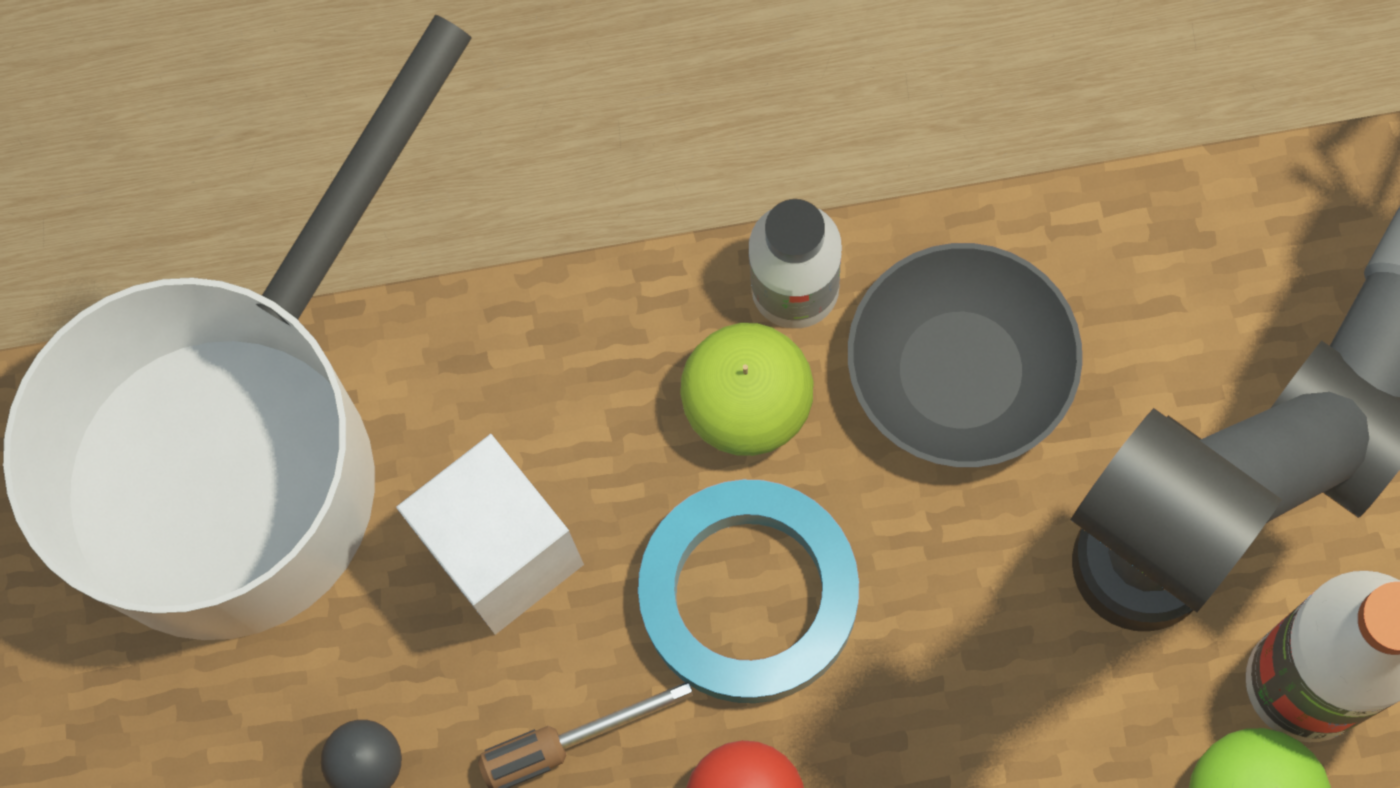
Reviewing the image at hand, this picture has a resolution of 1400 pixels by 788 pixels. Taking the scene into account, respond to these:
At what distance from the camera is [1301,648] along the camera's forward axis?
1062 mm

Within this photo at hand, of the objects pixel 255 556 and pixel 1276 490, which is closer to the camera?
pixel 1276 490

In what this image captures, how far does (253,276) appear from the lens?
2009 mm

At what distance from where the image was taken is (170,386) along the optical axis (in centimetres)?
125.2

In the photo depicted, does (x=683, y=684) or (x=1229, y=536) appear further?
(x=683, y=684)

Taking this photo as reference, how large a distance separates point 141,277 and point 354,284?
18.6 cm

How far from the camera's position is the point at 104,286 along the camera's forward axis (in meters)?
2.012

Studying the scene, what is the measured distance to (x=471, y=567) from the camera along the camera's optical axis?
113.5 centimetres

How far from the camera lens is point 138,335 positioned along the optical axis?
122.0 centimetres

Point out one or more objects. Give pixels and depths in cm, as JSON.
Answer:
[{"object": "ball", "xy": [361, 756], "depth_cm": 115.8}, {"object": "bottle", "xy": [795, 264], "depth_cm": 117.4}]

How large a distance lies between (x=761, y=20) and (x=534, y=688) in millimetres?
986

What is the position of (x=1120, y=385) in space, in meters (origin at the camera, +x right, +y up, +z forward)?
(0.222, 0.004, 1.235)

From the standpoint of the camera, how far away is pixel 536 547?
113.6 cm

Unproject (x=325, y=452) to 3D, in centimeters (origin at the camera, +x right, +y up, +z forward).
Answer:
(-19.9, -3.1, 123.8)

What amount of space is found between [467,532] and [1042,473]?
12.05 inches

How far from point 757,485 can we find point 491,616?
15.2 cm

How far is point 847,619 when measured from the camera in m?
1.183

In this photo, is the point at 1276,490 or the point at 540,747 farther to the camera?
the point at 540,747
